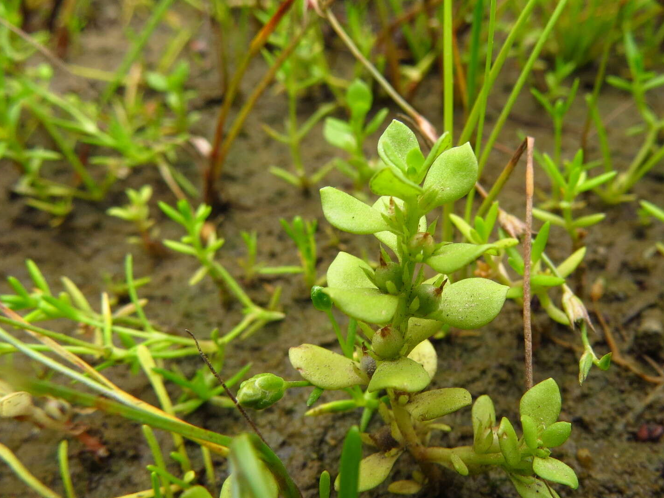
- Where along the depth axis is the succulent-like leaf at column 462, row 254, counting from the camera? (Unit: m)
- 0.045 m.
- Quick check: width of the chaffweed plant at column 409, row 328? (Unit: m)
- 0.018 m.
